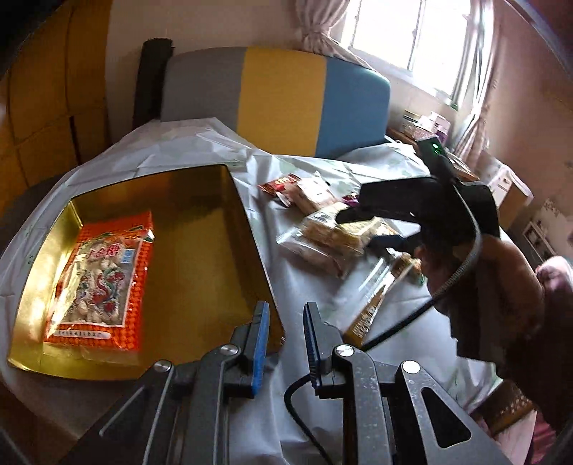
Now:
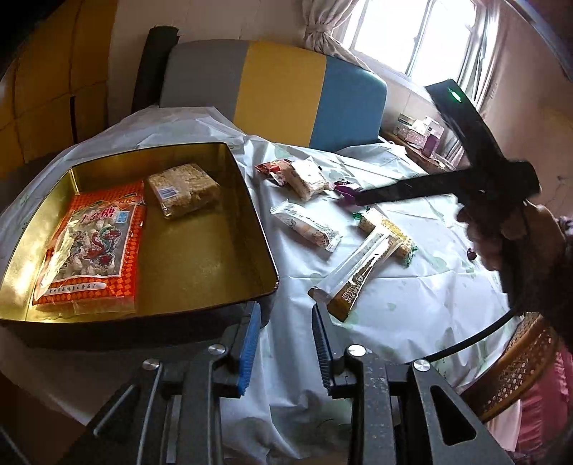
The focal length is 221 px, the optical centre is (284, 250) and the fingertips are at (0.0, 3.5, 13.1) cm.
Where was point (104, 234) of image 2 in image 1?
[109, 276]
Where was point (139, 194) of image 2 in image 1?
[146, 228]
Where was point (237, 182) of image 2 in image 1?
[240, 213]
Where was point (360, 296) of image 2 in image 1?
[373, 328]
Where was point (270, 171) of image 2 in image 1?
[275, 190]
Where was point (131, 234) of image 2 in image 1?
[135, 278]
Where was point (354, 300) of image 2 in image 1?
[365, 334]
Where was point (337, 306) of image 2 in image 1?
[348, 341]
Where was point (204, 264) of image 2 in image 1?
[208, 308]
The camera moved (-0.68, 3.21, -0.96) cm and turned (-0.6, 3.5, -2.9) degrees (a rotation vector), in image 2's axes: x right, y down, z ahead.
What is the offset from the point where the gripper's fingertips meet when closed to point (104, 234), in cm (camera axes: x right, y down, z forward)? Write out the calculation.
Match in image 1: (109, 276)
Lens distortion: too large to triangulate
Estimated depth ≈ 18.2 cm
Right of the camera ≈ -19.7 cm
Down from the camera ≈ -1.7 cm
Offset = (right, down, depth) - fingertips = (-19.7, -1.7, 18.2) - (0.0, 3.5, 13.1) = (-19.7, -5.2, 5.1) cm
Would closing now pinch that exact spot? no
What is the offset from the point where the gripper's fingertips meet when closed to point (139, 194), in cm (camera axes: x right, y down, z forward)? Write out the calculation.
Match in image 1: (146, 228)
Lens distortion: too large to triangulate
Estimated depth ≈ 24.4 cm
Right of the camera ≈ -19.5 cm
Down from the camera ≈ -7.4 cm
Offset = (right, down, depth) - fingertips = (-19.5, -7.4, 24.4) - (0.0, 3.5, 13.1) = (-19.5, -10.9, 11.3) cm
Would closing now pinch that exact spot? no
